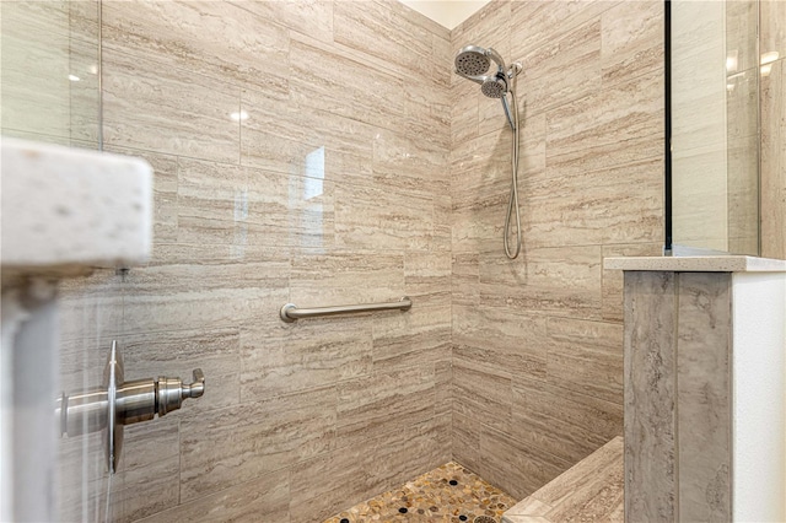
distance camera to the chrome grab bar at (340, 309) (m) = 1.861
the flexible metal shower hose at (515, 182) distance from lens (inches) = 76.9
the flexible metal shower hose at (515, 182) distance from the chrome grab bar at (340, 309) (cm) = 94.8
